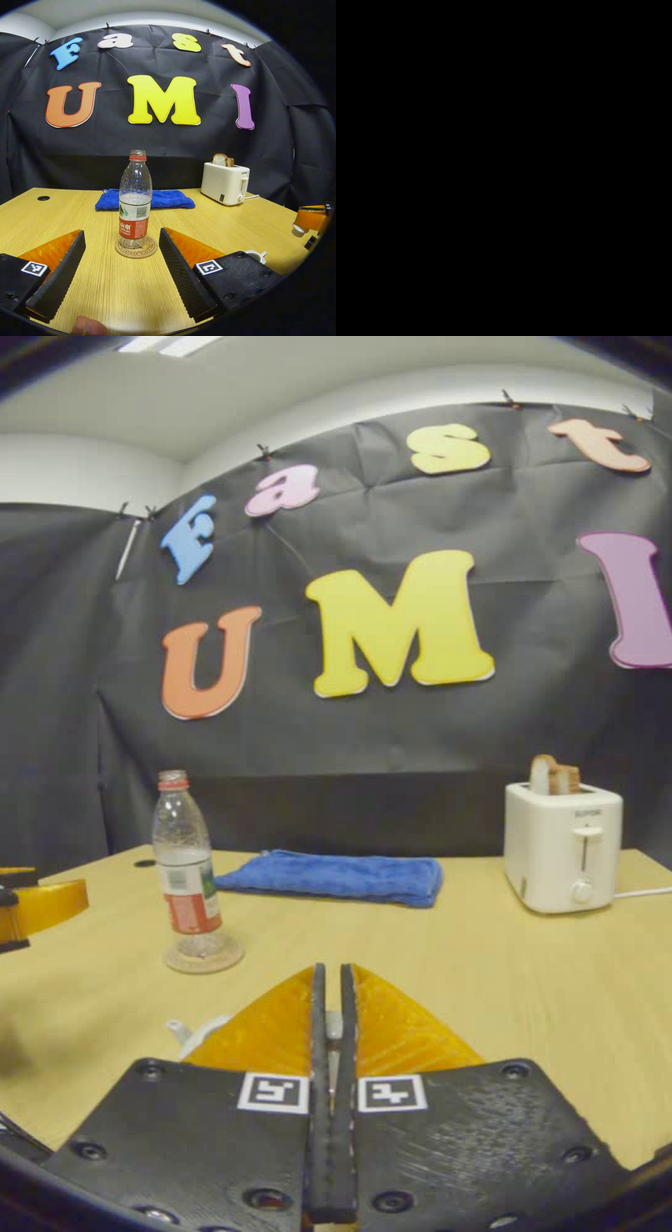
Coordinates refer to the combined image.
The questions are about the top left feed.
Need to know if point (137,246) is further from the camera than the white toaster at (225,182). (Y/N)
N.
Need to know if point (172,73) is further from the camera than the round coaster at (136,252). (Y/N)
Y.
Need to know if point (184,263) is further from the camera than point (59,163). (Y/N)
N.
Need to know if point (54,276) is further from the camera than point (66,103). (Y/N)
N.
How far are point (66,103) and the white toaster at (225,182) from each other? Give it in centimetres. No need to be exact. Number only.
78
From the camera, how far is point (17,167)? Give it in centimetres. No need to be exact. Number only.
47
